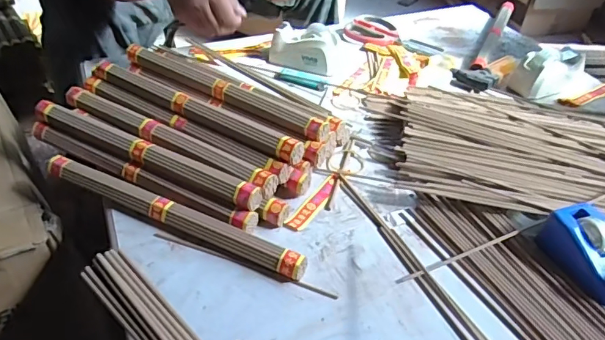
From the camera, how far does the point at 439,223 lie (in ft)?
1.70

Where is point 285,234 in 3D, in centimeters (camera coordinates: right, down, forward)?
(-1.8, 6.9, 50.0)

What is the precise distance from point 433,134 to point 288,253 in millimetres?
264

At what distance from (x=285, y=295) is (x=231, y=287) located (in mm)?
52

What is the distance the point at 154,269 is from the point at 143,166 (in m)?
0.13

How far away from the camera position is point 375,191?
55.9cm

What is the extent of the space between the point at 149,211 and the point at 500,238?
37.2cm

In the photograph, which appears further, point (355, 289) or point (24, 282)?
point (24, 282)

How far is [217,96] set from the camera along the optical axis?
60.1 cm

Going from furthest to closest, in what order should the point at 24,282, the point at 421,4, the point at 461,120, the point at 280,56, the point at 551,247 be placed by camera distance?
the point at 421,4
the point at 280,56
the point at 461,120
the point at 24,282
the point at 551,247

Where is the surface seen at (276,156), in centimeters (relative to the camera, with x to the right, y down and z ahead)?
(-2.9, -1.4, 51.4)

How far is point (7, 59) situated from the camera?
1.07 m

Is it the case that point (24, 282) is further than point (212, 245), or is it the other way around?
point (24, 282)

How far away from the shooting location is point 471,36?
2.911 ft

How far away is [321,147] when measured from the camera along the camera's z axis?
1.785ft

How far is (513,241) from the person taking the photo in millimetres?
493

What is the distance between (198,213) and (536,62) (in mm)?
564

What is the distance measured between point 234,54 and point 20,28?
2.311ft

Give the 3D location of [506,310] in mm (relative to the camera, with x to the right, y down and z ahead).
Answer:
(193, 133, 441)

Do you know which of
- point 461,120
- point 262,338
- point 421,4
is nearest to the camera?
point 262,338

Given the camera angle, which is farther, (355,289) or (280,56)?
(280,56)

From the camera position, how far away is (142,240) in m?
0.48

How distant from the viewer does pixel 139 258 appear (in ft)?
1.54
